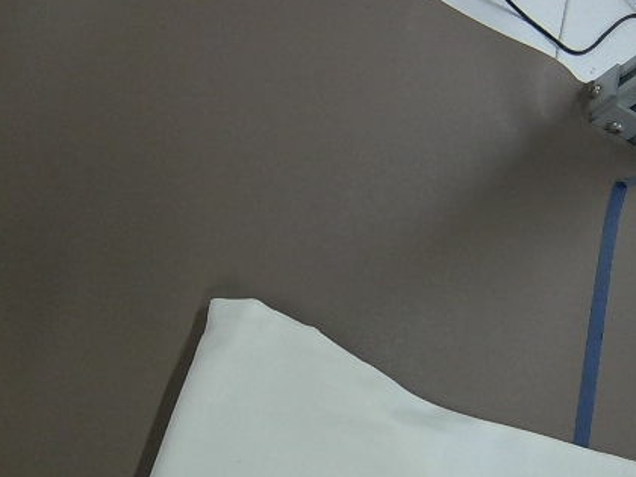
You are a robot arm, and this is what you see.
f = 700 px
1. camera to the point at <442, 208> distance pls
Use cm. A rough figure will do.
38 cm
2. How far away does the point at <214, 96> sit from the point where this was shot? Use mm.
346 mm
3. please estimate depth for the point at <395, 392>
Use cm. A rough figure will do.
33 cm
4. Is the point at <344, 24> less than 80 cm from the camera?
yep
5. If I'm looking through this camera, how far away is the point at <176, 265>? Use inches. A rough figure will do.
12 in
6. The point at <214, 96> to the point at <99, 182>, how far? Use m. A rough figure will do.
0.07 m
